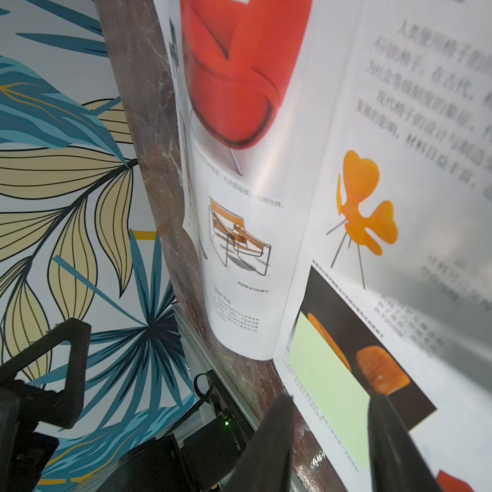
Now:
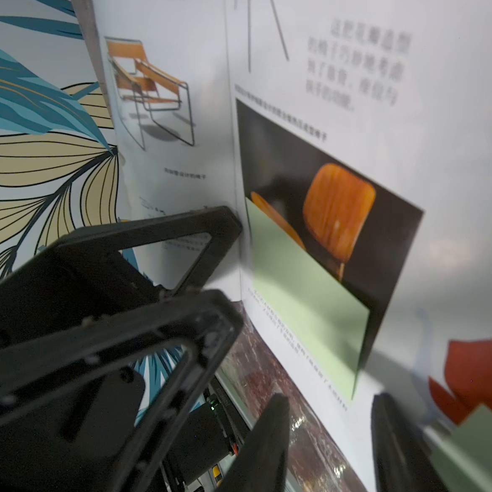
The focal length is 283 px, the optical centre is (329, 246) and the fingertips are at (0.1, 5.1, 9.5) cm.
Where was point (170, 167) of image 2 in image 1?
[243, 282]
